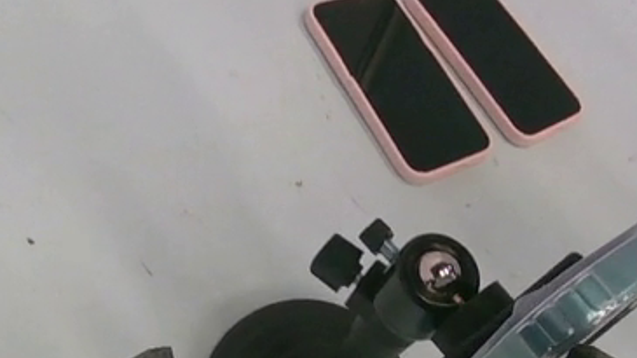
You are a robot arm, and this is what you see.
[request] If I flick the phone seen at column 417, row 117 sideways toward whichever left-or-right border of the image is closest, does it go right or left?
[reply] Right.
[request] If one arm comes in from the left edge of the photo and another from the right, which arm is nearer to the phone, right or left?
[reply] Right.
